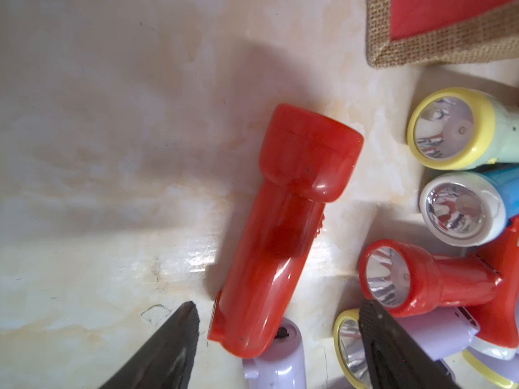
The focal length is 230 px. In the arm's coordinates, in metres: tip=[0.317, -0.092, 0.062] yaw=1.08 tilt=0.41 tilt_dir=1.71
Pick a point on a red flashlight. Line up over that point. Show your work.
Red flashlight: pixel (287, 216)
Spot straight below the gripper: (262, 285)
Offset right in the picture ≈ 0.012 m
Offset up in the picture ≈ 0.033 m
Picture right, in the arm's axes = (cos(yaw), sin(yaw)) = (cos(1.08), sin(1.08)) = (0.471, 0.882)
Picture up, in the arm's axes = (-sin(yaw), cos(yaw)) = (-0.882, 0.471)
Move = offset right · picture right + offset up · picture up = 0.012 · (0.471, 0.882) + 0.033 · (-0.882, 0.471) = (-0.023, 0.026) m
New position = tip + move = (0.317, -0.092) + (-0.023, 0.026) = (0.294, -0.066) m
Length of the move = √((-0.023)² + 0.026²) = 0.035 m
Lined up to begin with (within 0.02 m)? 0.035 ≥ 0.02, so no
